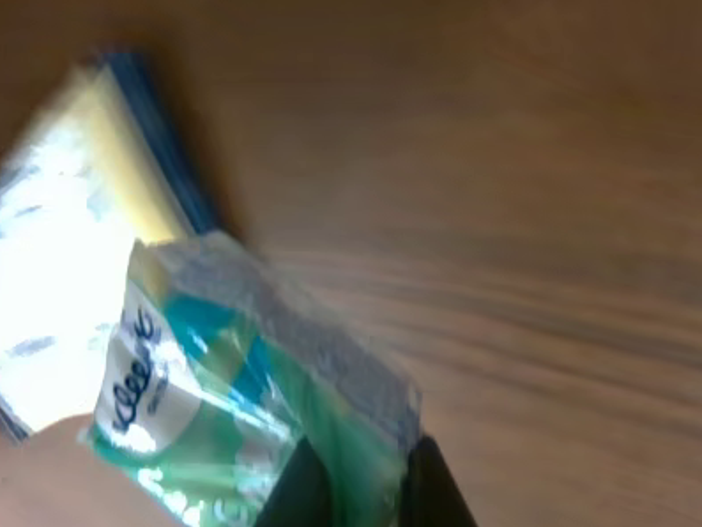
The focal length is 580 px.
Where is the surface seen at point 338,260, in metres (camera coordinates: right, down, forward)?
(-0.004, -0.001, 0.201)

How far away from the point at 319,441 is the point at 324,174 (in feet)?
0.430

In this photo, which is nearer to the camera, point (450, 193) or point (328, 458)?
point (328, 458)

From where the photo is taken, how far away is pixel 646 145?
137 mm

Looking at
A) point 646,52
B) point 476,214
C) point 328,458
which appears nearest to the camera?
point 328,458

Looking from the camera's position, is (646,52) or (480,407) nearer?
(646,52)

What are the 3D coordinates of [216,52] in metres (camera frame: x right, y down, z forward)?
(-0.047, -0.075, 0.203)

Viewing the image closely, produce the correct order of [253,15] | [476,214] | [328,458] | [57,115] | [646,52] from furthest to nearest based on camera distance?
[57,115] → [253,15] → [476,214] → [646,52] → [328,458]

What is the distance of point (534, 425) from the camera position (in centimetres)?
17.7

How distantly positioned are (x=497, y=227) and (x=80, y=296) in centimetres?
18.4

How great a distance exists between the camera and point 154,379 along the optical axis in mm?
91

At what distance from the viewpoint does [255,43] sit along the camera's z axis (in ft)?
0.631

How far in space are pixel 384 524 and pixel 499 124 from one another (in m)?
0.115

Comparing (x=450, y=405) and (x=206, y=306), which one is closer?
(x=206, y=306)

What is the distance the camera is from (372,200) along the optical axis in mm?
186

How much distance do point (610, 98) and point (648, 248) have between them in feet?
0.128

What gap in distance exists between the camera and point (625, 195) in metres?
0.143

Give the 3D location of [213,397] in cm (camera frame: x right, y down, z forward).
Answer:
(-2.0, 1.9, 8.4)

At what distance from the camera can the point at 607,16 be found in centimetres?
13.3

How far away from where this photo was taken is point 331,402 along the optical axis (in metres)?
0.075

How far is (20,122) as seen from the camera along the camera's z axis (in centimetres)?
28.5

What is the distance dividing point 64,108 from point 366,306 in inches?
5.42
